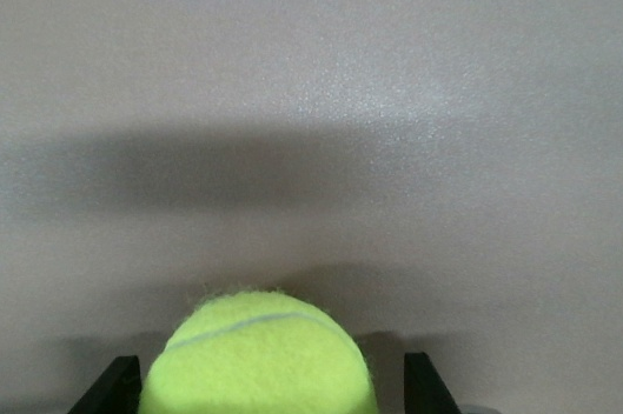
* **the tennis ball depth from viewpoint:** 108 millimetres
